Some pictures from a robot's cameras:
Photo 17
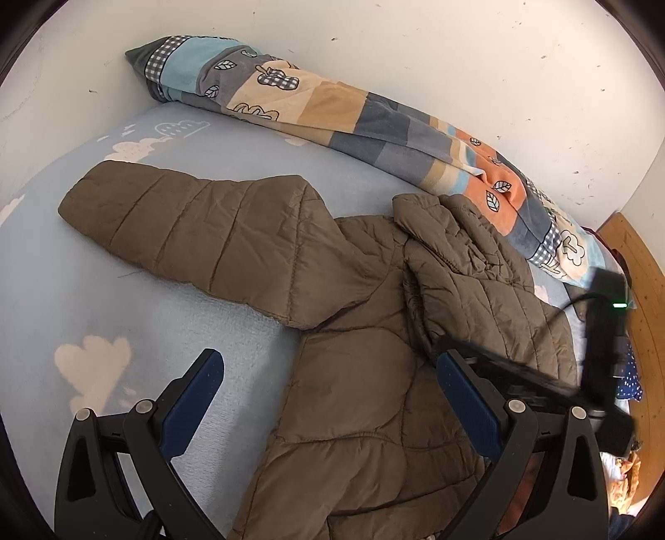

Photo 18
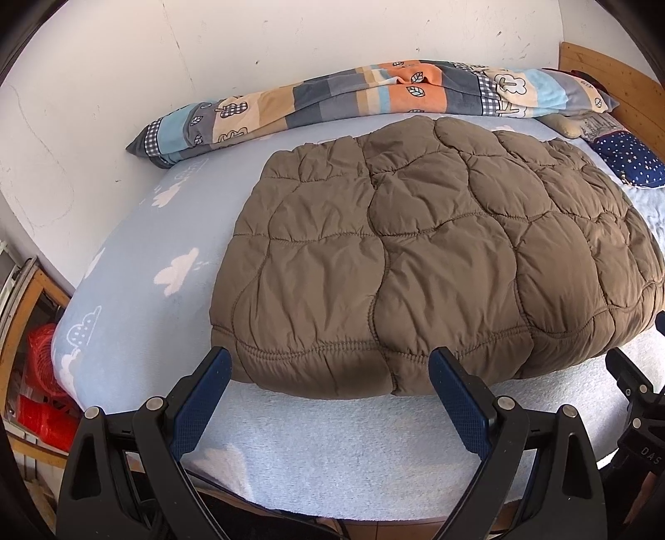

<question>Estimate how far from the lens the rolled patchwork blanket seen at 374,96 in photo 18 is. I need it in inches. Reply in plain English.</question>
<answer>Depth: 23.1 in.</answer>
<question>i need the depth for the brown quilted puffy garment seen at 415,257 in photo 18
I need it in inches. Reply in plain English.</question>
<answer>Somewhere near 6.2 in.</answer>
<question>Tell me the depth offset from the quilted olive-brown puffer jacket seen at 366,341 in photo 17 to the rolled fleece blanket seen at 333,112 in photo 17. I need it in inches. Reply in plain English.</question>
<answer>By about 9.8 in.</answer>
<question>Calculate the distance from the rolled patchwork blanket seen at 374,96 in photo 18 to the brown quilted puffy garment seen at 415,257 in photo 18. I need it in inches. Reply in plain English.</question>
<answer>Close to 26.1 in.</answer>
